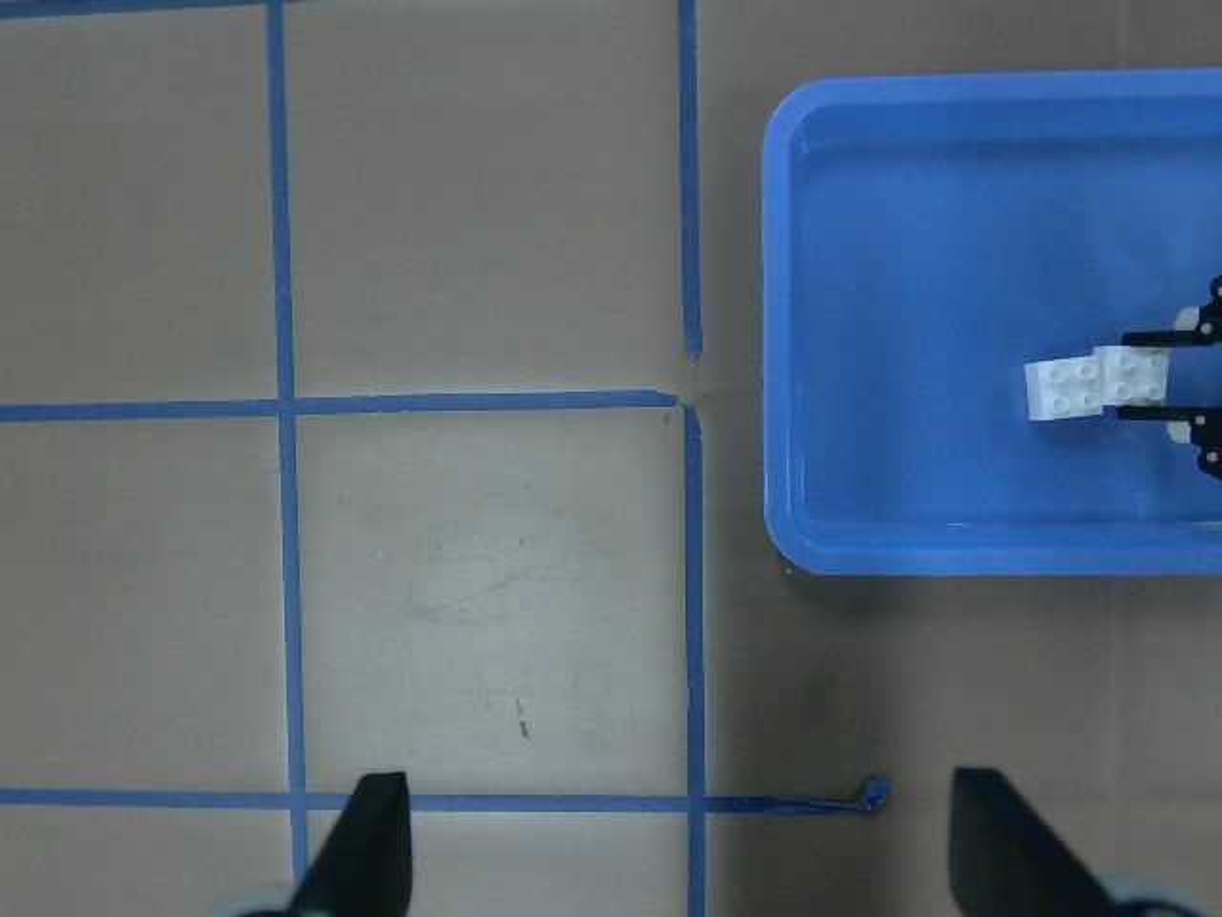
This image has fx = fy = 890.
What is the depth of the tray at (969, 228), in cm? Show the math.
Actual size ≈ 26.4 cm
Opposite edges: (992, 75), (992, 574)
Size in pixels = 574 - 75 = 499 px
Depth = focal length · actual size / size in pixels = 890 · 26.4 / 499 = 47.1 cm
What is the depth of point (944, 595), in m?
0.510
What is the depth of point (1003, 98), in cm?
46.6
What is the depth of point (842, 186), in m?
0.504
